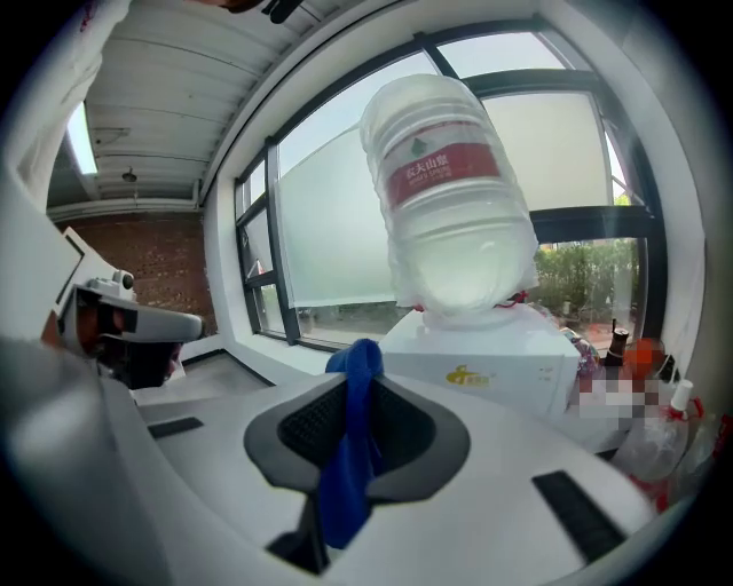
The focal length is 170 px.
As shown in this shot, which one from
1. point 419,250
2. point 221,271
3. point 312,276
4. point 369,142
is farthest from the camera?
point 221,271

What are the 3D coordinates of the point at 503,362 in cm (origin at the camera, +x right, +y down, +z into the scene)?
(16.7, 8.8, 16.7)

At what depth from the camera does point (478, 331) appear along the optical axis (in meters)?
0.238

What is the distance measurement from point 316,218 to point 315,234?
12.6 cm

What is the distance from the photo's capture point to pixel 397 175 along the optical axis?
250 millimetres

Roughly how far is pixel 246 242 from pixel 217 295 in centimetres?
94.7

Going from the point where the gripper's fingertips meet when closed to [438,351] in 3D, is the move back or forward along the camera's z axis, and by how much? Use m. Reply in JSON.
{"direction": "forward", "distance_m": 0.110}

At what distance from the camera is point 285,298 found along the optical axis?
1.557 meters

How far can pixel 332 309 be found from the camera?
1418mm

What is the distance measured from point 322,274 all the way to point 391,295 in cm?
59.2

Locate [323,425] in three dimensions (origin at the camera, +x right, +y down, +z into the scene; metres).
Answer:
(-0.021, 0.070, 0.075)

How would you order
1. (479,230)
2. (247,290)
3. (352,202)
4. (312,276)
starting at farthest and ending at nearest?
(247,290) → (312,276) → (352,202) → (479,230)

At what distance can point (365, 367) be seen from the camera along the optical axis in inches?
3.79

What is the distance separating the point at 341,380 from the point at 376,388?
0.020 m

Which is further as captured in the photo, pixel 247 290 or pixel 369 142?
pixel 247 290

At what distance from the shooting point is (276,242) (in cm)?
150.7

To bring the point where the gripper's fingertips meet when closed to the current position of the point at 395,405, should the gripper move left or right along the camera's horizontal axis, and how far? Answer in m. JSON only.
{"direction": "right", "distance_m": 0.022}

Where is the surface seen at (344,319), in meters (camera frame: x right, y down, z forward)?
(-0.167, 0.246, 1.374)

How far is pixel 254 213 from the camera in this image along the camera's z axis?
1.763 m

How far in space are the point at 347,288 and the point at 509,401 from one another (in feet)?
3.669

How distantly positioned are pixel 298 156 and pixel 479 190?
1761 millimetres

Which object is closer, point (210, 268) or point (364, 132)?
point (364, 132)

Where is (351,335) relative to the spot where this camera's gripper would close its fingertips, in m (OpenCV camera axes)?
(-0.105, 0.324, 1.263)

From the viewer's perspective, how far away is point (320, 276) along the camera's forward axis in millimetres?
1350

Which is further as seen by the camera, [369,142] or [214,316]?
[214,316]

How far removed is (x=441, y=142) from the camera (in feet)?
0.623

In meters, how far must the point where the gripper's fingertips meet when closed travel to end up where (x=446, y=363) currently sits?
0.157
